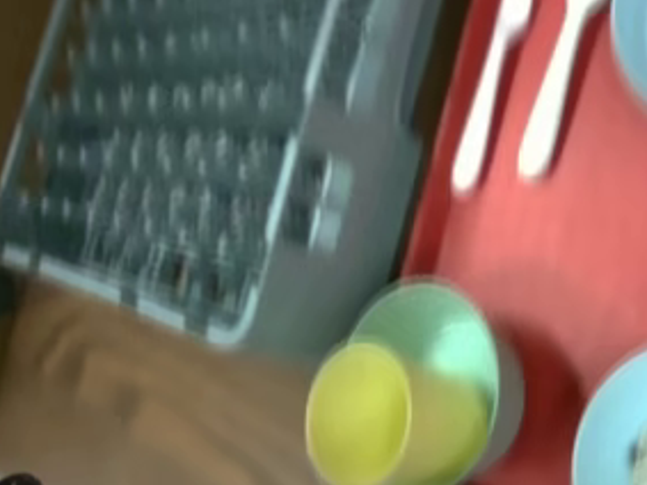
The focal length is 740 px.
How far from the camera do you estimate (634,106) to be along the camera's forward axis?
40.2 cm

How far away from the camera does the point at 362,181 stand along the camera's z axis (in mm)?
490

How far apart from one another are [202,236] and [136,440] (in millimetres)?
204

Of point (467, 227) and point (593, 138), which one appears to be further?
point (467, 227)

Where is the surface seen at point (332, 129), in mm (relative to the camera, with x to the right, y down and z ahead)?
(7, -72, 472)

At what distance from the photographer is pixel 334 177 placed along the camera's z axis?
0.48 meters

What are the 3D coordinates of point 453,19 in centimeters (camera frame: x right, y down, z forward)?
(9.4, -15.9, 52.1)

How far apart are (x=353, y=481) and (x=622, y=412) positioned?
140mm

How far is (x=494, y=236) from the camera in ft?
1.49

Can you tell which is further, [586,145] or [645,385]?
[586,145]

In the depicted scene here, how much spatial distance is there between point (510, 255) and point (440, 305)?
0.05m

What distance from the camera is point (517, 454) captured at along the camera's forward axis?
408 mm

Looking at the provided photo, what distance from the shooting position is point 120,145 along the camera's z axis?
770 mm

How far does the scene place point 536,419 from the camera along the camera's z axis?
0.40m

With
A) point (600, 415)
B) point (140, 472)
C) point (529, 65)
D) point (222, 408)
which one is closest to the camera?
point (600, 415)

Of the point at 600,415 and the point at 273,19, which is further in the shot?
the point at 273,19

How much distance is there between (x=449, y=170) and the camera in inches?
19.24

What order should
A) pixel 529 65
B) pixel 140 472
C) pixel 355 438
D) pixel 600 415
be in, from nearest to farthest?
pixel 600 415
pixel 355 438
pixel 529 65
pixel 140 472

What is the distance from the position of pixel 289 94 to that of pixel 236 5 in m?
0.11

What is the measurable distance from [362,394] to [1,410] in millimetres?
678

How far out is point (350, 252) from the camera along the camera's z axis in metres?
0.49

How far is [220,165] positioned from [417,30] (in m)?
0.23

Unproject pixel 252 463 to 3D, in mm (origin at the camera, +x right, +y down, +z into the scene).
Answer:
(-52, 168, 576)
